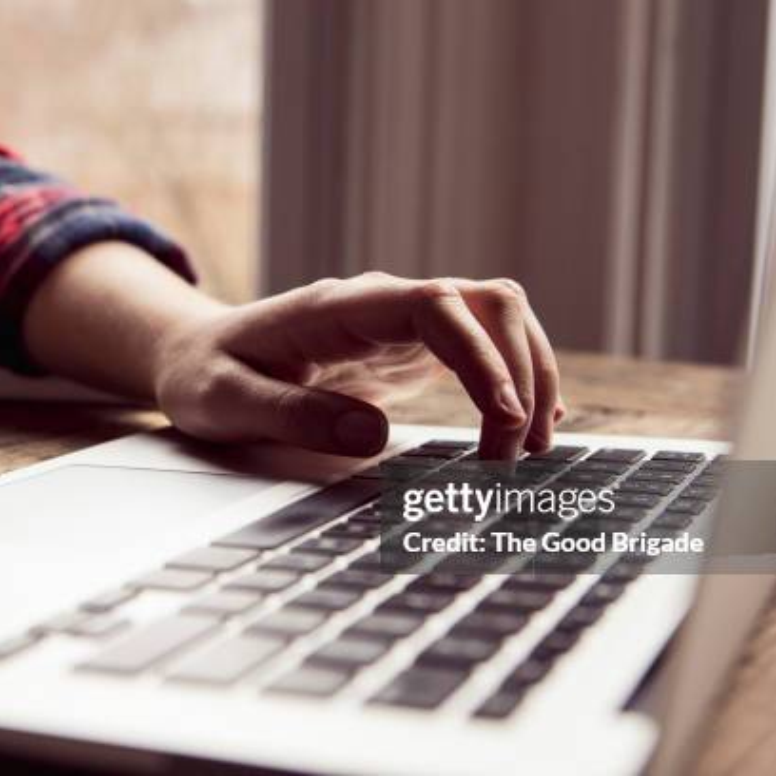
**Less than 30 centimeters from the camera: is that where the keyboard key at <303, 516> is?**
No.

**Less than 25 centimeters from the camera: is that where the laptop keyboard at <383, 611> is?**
No.

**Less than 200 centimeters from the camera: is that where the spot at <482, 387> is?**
Yes.

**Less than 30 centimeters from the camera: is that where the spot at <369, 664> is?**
No.

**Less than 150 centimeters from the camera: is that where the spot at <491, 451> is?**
Yes.

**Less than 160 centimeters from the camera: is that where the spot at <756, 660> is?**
Yes.

